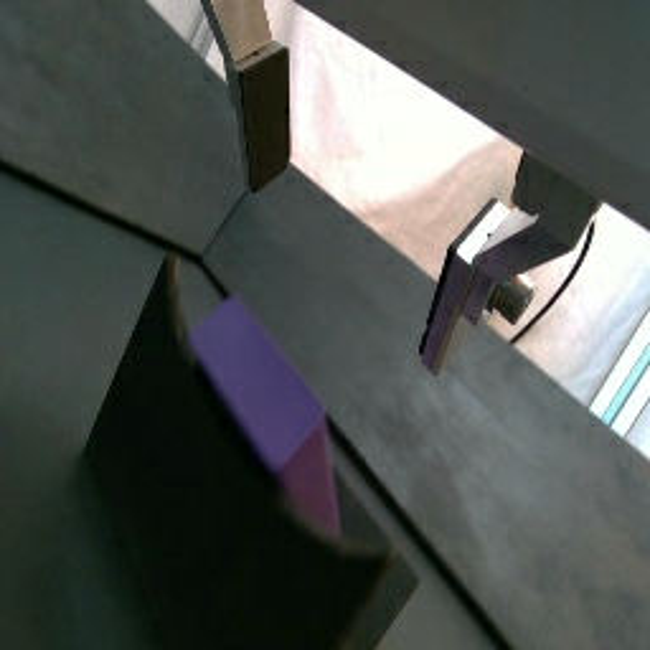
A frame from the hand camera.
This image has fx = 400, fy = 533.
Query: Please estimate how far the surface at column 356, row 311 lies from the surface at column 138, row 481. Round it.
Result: 12 inches
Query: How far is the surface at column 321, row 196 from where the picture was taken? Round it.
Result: 22 inches
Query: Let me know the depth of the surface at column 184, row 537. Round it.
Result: 5 inches
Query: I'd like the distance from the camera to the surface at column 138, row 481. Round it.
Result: 6 inches
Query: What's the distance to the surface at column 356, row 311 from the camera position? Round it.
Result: 17 inches
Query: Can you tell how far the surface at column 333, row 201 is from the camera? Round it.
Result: 22 inches
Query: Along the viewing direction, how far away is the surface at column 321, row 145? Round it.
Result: 27 inches
